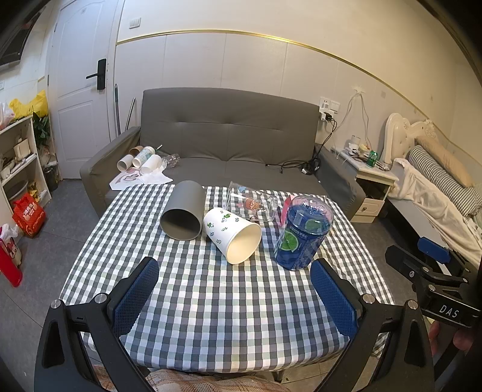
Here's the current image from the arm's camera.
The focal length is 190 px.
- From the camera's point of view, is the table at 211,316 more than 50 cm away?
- nope
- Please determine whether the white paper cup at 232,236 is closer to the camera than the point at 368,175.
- yep
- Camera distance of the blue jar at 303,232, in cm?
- 24 cm
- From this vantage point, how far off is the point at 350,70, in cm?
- 88 cm
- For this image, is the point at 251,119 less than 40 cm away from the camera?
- nope
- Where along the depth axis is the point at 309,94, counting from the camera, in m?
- 1.03 m
